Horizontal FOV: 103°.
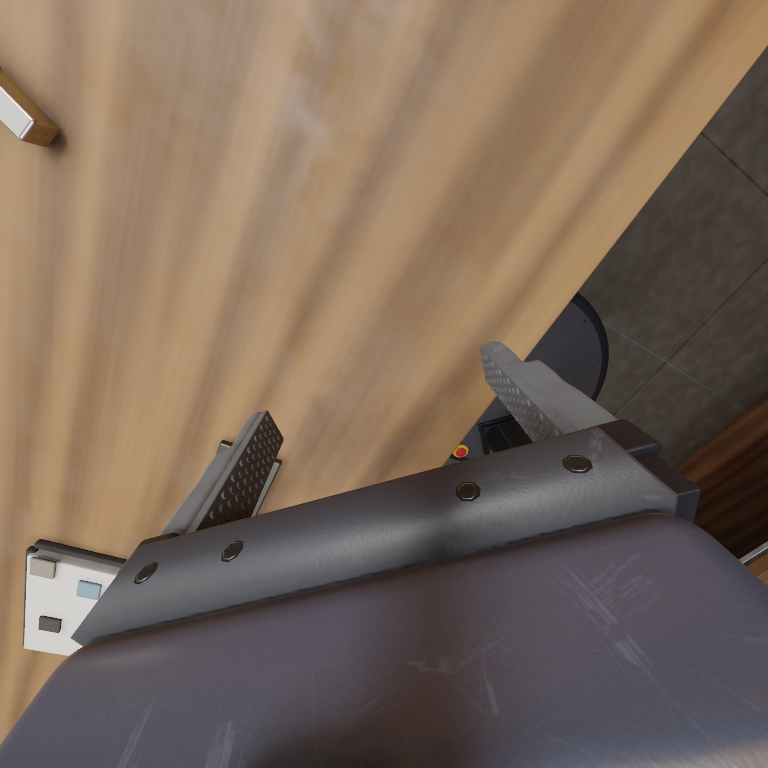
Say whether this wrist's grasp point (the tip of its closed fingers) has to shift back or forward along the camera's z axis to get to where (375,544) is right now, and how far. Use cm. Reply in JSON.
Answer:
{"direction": "back", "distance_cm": 10.1}

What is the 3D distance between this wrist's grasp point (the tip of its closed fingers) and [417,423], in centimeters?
9.4

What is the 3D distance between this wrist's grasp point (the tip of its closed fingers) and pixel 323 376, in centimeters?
7.6

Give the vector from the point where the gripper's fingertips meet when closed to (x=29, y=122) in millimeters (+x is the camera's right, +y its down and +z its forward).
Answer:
(-161, -127, -15)

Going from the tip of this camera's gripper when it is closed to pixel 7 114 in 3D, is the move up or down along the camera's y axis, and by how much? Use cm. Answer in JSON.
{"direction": "up", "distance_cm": 13.0}

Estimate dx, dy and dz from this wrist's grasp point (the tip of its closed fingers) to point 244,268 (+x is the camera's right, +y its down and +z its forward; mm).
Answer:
(-81, -76, 30)

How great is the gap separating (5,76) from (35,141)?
2.5 centimetres

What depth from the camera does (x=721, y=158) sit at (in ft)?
2.77

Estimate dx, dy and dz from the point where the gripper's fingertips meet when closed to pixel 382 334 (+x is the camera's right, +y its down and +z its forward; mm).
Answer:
(3, -40, 52)

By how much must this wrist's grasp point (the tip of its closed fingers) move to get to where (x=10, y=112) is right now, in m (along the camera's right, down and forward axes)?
(-0.167, -0.130, -0.017)

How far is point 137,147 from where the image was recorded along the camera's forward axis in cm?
15.8

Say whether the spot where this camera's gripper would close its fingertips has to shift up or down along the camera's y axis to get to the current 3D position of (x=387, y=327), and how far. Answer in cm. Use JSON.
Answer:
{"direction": "up", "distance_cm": 4.4}

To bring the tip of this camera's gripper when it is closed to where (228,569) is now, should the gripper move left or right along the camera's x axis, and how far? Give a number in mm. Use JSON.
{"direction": "left", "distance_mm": 26}

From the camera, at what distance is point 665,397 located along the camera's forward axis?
1192mm

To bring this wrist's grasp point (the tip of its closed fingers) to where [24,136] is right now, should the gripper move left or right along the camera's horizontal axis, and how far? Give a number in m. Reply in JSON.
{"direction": "left", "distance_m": 0.166}

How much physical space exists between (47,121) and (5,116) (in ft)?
0.05

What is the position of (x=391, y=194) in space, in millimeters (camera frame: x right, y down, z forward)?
(4, -107, 171)

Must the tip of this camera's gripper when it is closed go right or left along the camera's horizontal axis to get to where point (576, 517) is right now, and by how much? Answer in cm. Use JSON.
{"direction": "right", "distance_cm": 3.5}

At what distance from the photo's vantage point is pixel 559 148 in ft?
0.54

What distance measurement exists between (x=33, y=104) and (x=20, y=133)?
0.055ft
